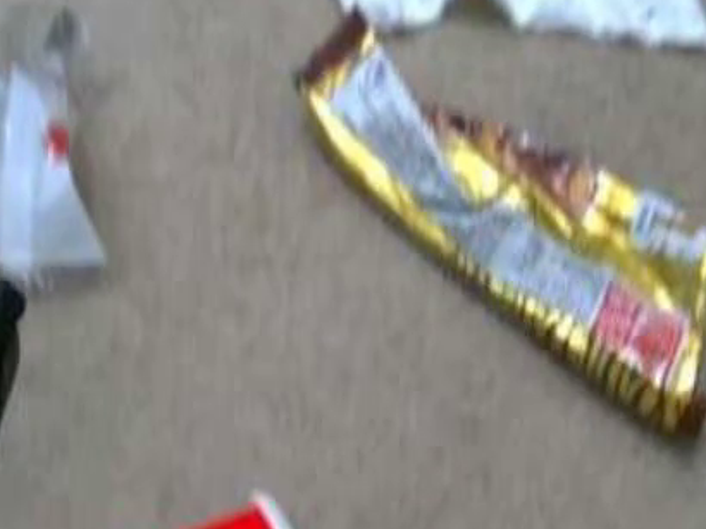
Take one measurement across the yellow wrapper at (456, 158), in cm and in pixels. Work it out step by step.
Real size ~ 18.8 cm
Endpoints: (317, 52), (702, 346)
Size in pixels = sqrt((702 - 317)**2 + (346 - 52)**2) = 484 px
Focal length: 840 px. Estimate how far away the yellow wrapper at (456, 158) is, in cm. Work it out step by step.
Depth = focal length * real size / size in pixels = 840 * 18.8 / 484 = 32.6 cm
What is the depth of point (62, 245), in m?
0.318
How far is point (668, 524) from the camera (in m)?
0.276
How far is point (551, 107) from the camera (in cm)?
40.2
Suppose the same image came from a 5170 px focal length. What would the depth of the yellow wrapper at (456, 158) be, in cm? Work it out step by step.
Depth = focal length * real size / size in pixels = 5170 * 18.8 / 484 = 200.8 cm
